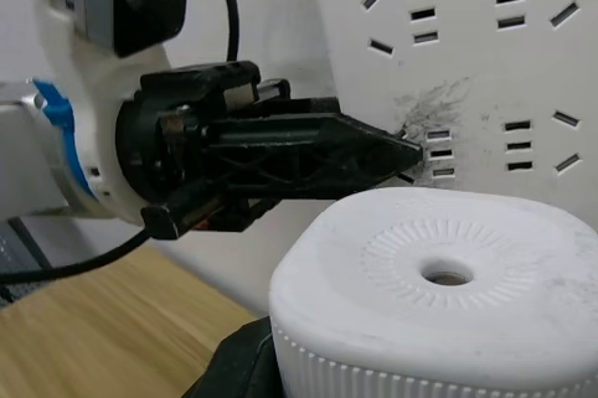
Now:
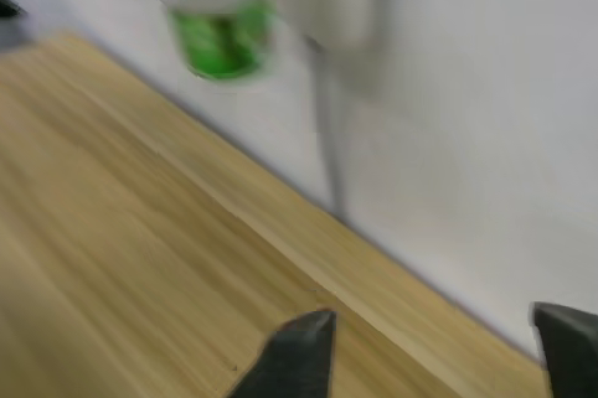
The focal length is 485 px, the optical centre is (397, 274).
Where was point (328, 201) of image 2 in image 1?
out of view
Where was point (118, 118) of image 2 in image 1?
[202, 327]
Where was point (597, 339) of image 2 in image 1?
on the gripper
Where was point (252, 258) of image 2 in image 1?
out of view
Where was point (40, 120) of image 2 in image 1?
[124, 336]
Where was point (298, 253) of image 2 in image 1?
out of view
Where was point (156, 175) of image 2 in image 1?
hidden
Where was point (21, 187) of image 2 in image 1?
out of view
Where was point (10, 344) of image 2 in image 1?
out of view
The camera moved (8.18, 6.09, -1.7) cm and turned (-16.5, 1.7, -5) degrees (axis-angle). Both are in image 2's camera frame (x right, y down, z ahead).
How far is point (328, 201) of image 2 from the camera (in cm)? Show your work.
Match in image 1: out of view, so can't triangulate
Depth ≈ 47.6 cm
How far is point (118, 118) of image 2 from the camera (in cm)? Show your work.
Match in image 1: (202, 327)
Lens distortion: too large to triangulate
Depth ≈ 51.3 cm
